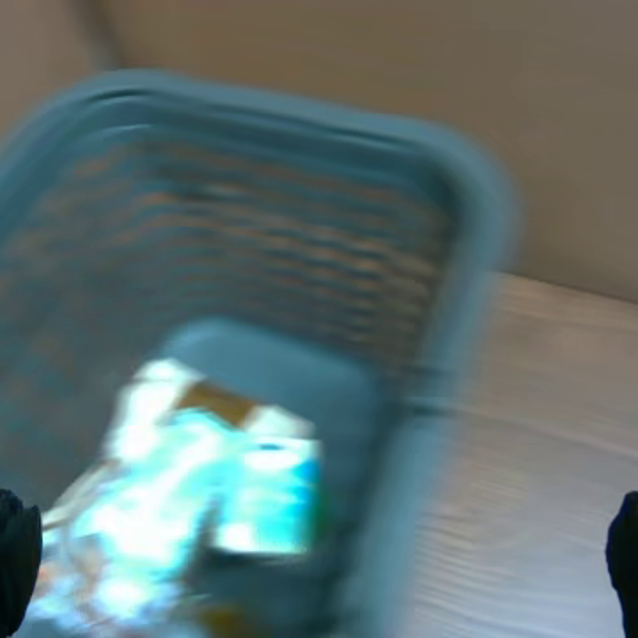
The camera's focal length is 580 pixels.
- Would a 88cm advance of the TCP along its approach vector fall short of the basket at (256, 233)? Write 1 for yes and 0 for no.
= 0
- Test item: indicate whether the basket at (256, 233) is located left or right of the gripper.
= left
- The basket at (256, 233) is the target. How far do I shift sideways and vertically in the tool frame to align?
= 3.7cm to the left / 6.4cm down
